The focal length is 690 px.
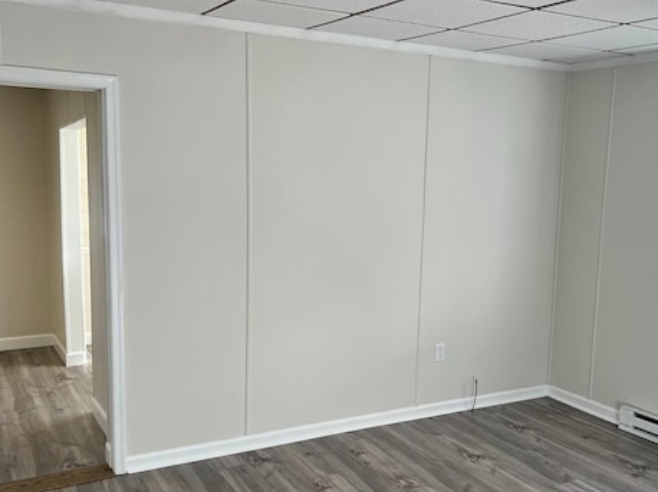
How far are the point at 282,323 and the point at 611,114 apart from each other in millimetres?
2607

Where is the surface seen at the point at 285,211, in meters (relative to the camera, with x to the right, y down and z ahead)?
(-0.25, -0.20, 4.03)

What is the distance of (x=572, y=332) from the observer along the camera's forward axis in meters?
4.96

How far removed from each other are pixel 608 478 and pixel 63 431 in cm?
329

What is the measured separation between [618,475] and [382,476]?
134cm

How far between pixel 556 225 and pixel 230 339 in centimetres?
258

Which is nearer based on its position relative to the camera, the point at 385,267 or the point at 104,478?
the point at 104,478

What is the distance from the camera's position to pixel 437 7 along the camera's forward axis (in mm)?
3261

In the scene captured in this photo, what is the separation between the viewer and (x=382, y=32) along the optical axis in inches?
154

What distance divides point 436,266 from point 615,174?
1.35 meters

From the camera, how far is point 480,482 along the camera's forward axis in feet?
12.2

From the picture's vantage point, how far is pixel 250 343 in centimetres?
401

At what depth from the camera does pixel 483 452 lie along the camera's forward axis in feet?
13.5

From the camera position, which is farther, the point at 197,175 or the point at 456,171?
the point at 456,171

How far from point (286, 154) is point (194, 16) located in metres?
0.88

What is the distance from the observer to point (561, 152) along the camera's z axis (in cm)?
499

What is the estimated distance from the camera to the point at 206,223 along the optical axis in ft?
12.5

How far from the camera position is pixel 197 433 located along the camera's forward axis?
3918 millimetres

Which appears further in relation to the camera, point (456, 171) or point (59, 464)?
point (456, 171)

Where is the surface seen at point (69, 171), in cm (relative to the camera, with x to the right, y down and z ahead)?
(-213, -61, 573)

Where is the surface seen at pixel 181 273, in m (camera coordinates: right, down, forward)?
(-0.80, 0.15, 3.77)
